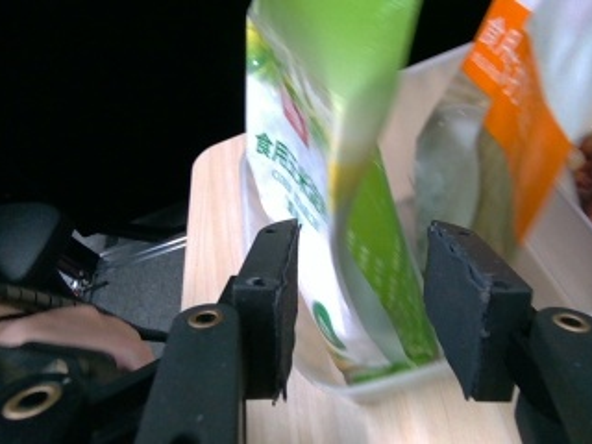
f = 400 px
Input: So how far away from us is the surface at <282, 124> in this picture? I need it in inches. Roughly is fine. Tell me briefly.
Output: 7 in, roughly.
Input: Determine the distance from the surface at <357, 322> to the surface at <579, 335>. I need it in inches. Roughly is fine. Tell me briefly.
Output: Roughly 4 in in a straight line.
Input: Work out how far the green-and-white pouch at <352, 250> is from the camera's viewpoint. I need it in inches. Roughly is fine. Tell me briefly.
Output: Estimated at 6 in.
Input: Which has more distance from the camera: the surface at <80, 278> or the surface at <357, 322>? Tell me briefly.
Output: It's the surface at <80, 278>.
